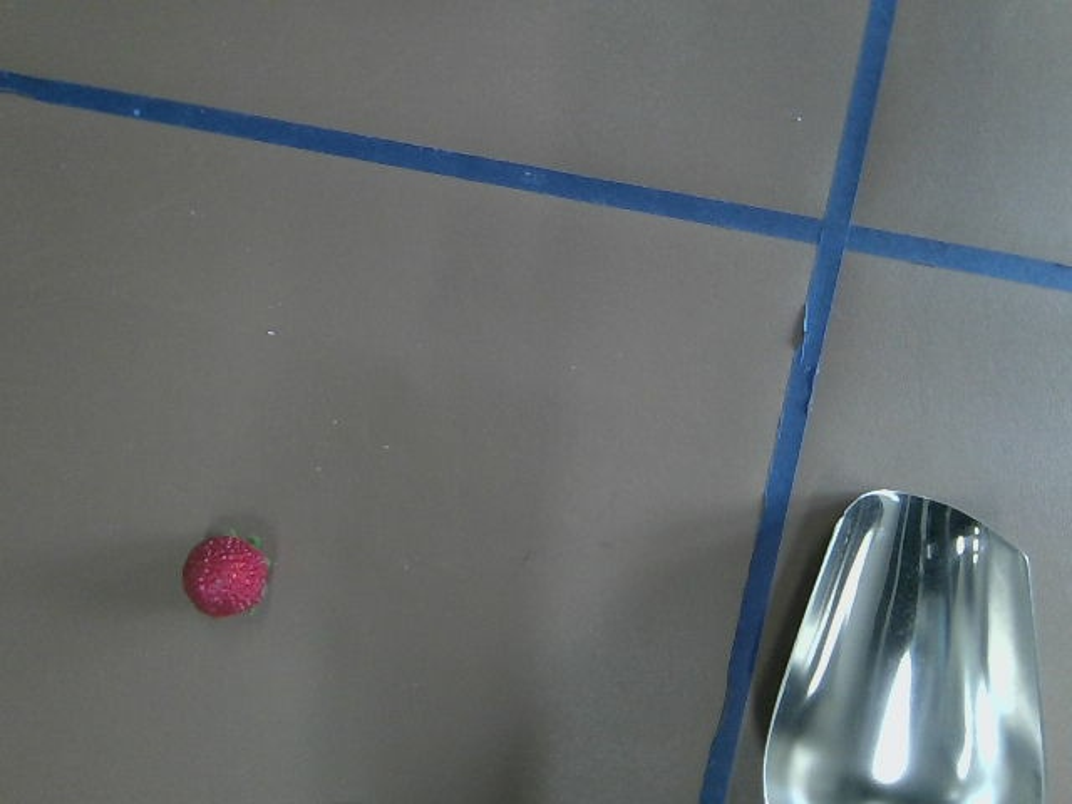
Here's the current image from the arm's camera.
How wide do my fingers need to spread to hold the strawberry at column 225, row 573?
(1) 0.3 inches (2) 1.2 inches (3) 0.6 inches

(2) 1.2 inches

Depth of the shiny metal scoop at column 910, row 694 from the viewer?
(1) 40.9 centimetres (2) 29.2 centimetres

(2) 29.2 centimetres

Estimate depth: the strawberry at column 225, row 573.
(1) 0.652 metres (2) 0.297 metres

(2) 0.297 metres

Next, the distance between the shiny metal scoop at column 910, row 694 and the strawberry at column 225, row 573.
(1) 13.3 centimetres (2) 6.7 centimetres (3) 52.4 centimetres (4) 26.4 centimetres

(4) 26.4 centimetres

